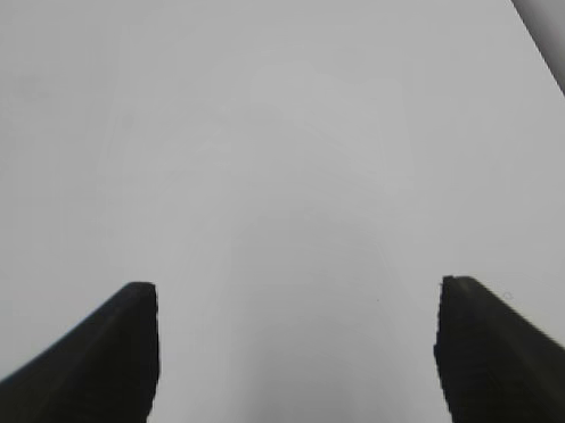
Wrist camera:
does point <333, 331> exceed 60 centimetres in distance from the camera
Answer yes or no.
No
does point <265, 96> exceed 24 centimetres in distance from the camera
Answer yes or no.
Yes
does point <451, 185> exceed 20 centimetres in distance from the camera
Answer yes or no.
Yes
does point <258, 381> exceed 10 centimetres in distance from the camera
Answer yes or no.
Yes
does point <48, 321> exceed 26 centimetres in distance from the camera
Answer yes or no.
Yes
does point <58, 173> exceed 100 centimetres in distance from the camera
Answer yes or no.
No
